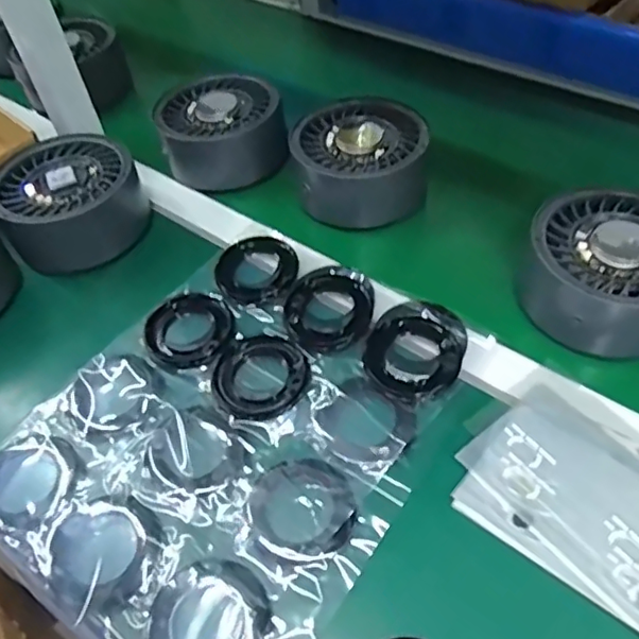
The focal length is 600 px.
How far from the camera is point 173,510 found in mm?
418

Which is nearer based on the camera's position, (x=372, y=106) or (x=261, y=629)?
(x=261, y=629)

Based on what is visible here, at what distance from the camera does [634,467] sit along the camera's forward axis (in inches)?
16.49

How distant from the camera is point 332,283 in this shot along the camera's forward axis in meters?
0.54

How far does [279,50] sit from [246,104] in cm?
35.9

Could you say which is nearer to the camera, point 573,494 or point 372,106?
point 573,494

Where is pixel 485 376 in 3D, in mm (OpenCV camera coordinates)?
(131, 45, 470)

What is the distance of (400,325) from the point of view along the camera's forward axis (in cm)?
49.6

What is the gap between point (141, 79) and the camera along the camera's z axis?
83.1 cm

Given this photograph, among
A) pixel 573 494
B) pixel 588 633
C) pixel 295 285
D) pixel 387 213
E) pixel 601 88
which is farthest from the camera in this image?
pixel 601 88

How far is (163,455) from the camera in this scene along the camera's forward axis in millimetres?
449

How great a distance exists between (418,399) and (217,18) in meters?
0.82

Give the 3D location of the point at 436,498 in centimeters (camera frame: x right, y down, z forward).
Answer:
(8.3, 12.6, 41.9)

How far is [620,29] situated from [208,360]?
622mm

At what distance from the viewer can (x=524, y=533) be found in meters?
0.40

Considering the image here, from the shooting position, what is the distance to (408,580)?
0.39 m

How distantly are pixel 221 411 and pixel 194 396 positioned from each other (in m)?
0.03

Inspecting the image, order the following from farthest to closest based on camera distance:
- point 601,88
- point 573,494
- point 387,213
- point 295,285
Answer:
point 601,88, point 387,213, point 295,285, point 573,494

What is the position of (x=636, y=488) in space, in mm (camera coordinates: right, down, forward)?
(217, 116, 407)

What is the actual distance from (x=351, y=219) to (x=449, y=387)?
239 millimetres

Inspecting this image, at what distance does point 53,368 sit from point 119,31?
45.5 cm

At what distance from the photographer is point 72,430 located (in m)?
0.48
